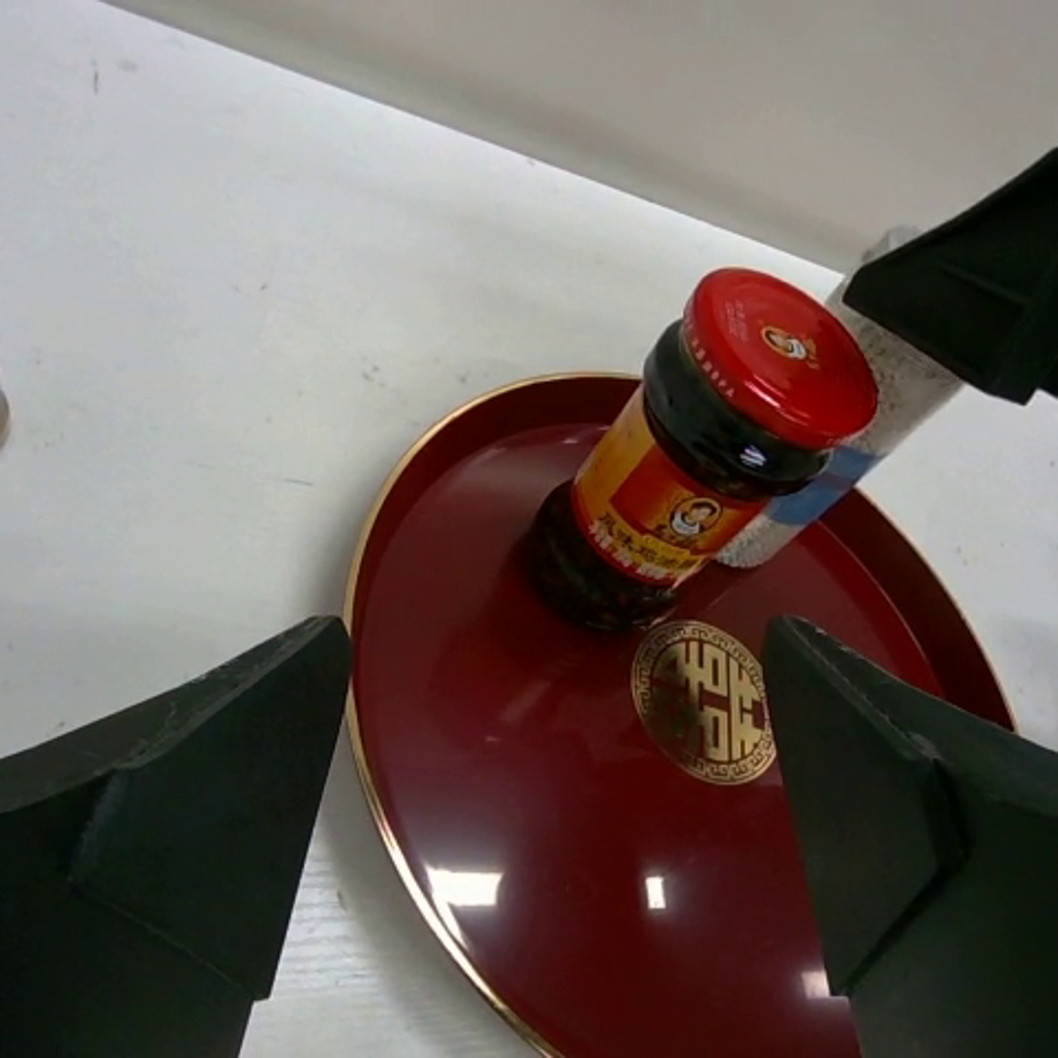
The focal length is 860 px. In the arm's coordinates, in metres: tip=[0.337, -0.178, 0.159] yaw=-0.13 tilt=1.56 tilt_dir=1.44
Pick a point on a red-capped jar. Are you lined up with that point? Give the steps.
Red-capped jar: pixel (759, 380)
Spot straight below the gripper: (339, 876)
Gap right in the picture ≈ 0.060 m
Gap up in the picture ≈ 0.101 m
Picture right, in the arm's axes = (cos(yaw), sin(yaw)) = (cos(-0.13), sin(-0.13)) = (0.992, -0.130)
Picture up, in the arm's axes = (-sin(yaw), cos(yaw)) = (0.130, 0.992)
Move = gap right × picture right + gap up × picture up = 0.060 × (0.992, -0.130) + 0.101 × (0.130, 0.992) = (0.073, 0.092) m
New position = tip + move = (0.337, -0.178) + (0.073, 0.092) = (0.410, -0.086) m
Distance to move = √(0.073² + 0.092²) = 0.117 m
Lined up (within 0.02 m)? 0.117 ≥ 0.02, so no
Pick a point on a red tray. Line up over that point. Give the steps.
Red tray: pixel (591, 849)
Spot straight below the gripper: (339, 876)
Gap right in the picture ≈ 0.080 m
Gap up in the picture ≈ 0.019 m
Picture right, in the arm's axes = (cos(yaw), sin(yaw)) = (cos(-0.13), sin(-0.13)) = (0.992, -0.130)
Picture up, in the arm's axes = (-sin(yaw), cos(yaw)) = (0.130, 0.992)
Move = gap right × picture right + gap up × picture up = 0.080 × (0.992, -0.130) + 0.019 × (0.130, 0.992) = (0.082, 0.008) m
New position = tip + move = (0.337, -0.178) + (0.082, 0.008) = (0.419, -0.170) m
Distance to move = √(0.082² + 0.008²) = 0.082 m
Lined up already (within 0.02 m)? 0.082 ≥ 0.02, so no
